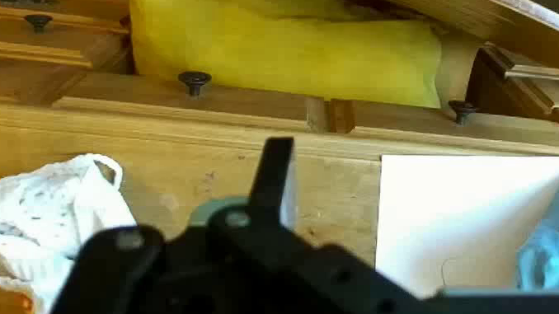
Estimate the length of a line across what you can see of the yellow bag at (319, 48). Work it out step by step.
Physical span ≈ 36.6 cm
Opposite edges: (130, 7), (435, 73)
Span in pixels = √((435 − 130)² + (73 − 7)²) = 312 px
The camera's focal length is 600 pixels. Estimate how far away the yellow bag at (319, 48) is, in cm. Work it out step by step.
Depth = focal length × physical span ÷ span in pixels = 600 × 36.6 ÷ 312 = 70.4 cm
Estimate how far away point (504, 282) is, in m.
0.564
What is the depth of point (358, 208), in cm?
53.0
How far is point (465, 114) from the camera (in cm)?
57.8
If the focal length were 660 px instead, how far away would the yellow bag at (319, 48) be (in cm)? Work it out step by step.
Depth = focal length × physical span ÷ span in pixels = 660 × 36.6 ÷ 312 = 77.4 cm
